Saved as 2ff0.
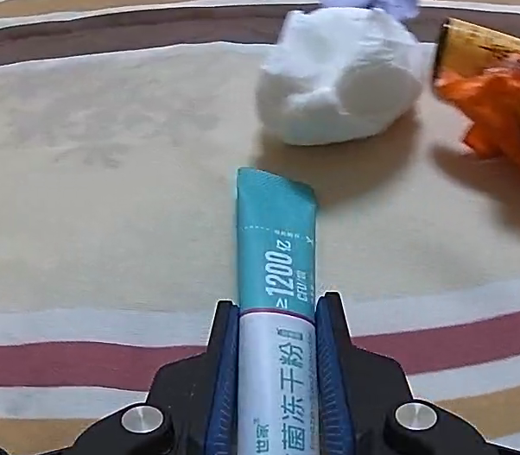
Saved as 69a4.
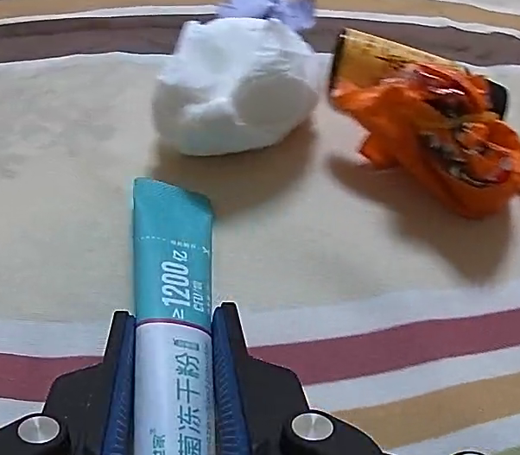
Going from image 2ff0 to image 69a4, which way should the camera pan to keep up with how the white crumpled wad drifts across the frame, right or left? Left
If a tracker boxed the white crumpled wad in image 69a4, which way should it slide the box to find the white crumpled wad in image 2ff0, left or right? Right
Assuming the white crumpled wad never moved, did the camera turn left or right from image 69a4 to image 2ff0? Left
